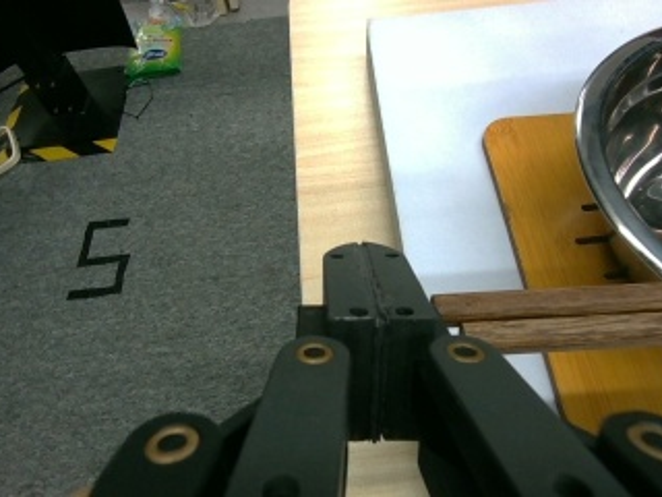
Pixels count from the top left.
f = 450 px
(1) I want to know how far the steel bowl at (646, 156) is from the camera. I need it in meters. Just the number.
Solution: 0.167
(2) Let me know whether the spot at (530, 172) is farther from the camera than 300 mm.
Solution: no
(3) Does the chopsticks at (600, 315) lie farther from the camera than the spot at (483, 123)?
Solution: no
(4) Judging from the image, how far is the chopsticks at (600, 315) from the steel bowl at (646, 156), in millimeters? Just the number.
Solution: 102
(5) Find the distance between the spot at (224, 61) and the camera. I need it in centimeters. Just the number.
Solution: 134.3
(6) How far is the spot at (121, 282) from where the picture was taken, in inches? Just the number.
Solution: 37.3
